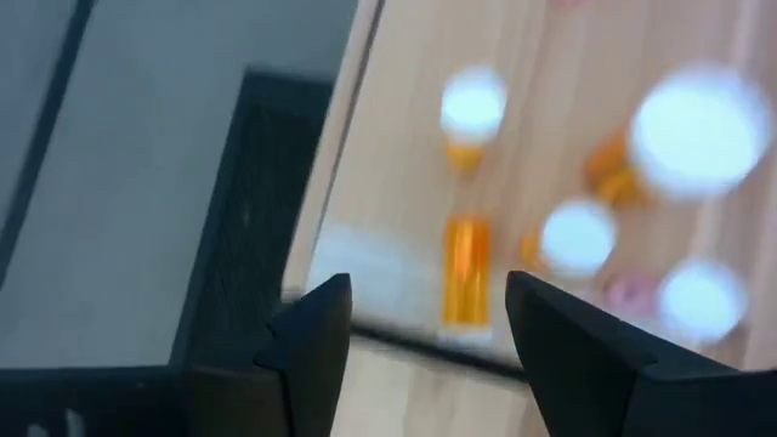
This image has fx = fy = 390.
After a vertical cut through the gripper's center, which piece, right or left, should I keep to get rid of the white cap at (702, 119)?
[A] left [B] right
[A]
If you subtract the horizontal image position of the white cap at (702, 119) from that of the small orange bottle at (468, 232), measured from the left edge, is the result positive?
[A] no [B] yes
[A]
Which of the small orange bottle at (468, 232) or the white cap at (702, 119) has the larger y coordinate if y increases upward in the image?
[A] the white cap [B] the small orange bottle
[A]
